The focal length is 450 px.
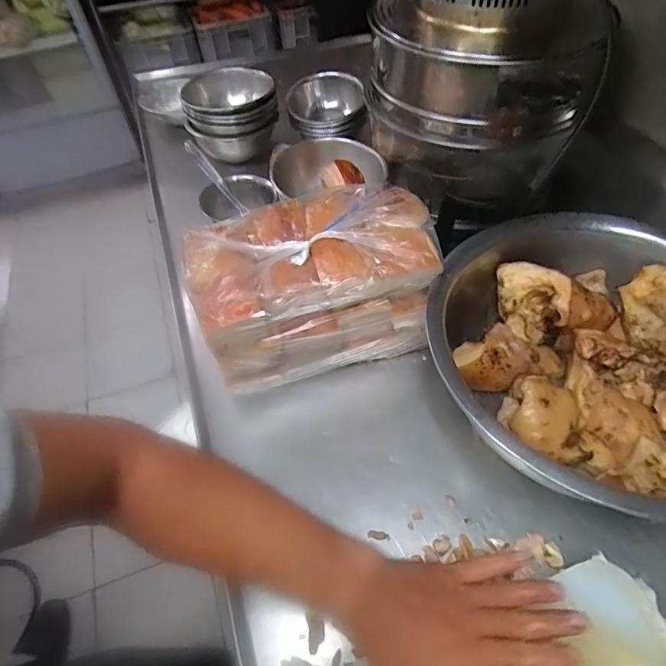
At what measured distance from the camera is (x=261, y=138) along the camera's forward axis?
33.98 inches

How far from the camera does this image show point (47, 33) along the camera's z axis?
1.85 metres

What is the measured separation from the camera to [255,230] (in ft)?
1.84

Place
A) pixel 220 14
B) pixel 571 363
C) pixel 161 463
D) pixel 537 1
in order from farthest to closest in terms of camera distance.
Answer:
pixel 220 14
pixel 571 363
pixel 537 1
pixel 161 463

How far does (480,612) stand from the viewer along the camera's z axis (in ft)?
1.20

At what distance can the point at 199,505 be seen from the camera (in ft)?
1.07

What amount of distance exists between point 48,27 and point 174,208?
1.58 m

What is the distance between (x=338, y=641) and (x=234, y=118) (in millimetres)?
790

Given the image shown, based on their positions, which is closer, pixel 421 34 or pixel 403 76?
pixel 421 34

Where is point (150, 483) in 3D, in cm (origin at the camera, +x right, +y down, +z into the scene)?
(-12.7, 10.5, 31.6)

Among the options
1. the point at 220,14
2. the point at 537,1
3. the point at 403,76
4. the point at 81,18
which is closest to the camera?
the point at 537,1

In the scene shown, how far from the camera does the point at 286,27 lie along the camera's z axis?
6.548 ft

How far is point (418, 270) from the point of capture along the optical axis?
51.8 centimetres

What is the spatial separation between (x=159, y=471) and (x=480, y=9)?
23.43 inches

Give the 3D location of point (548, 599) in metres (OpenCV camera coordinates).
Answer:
(0.177, 0.219, 0.371)

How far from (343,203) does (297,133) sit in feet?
1.28

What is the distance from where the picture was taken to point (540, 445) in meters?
0.51

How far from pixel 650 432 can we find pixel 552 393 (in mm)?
98

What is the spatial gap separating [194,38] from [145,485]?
6.396 feet

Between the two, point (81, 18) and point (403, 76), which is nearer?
point (403, 76)

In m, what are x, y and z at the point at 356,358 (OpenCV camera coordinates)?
(0.031, 0.034, 0.595)

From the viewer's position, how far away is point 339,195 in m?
0.58

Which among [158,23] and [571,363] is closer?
[571,363]
